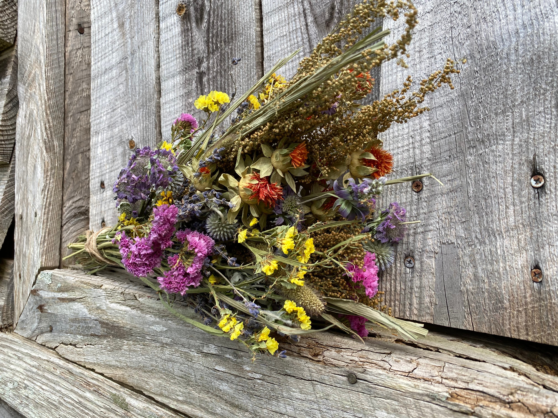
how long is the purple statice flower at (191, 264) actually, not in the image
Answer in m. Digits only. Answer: 0.063
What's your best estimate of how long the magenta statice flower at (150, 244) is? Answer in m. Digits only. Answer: 0.078
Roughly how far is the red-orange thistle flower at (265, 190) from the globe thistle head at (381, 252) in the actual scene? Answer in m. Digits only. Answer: 0.140
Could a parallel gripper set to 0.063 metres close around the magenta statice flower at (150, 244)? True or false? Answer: true
